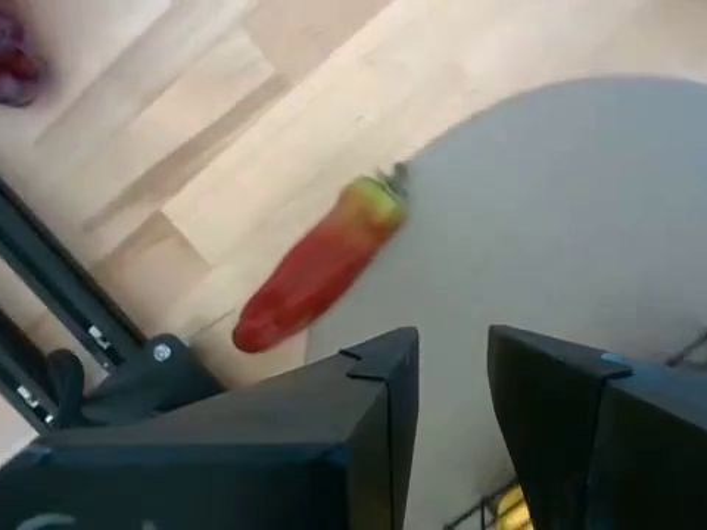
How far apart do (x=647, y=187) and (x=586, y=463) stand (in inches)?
10.25

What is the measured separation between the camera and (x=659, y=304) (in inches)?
10.57

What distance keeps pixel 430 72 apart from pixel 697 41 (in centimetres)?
15.7

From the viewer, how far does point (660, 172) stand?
0.865 ft

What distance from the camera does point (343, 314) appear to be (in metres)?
0.289

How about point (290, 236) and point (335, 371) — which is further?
point (290, 236)

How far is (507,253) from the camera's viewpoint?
0.277 meters

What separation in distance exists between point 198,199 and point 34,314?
11.9 centimetres

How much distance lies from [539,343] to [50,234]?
0.306 metres

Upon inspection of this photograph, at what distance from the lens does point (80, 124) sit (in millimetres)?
297

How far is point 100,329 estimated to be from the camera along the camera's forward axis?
28.6 centimetres

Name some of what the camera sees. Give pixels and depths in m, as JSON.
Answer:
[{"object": "red-and-green pepper", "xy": [315, 265], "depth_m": 0.261}]

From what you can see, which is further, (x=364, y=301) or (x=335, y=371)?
(x=364, y=301)

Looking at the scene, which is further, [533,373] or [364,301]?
[364,301]

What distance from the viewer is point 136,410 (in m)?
0.277

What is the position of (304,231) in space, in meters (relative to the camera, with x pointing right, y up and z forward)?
(-0.028, 0.020, 0.289)

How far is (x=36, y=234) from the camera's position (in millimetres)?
290

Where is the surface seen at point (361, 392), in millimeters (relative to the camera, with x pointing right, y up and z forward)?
(1, -16, 60)
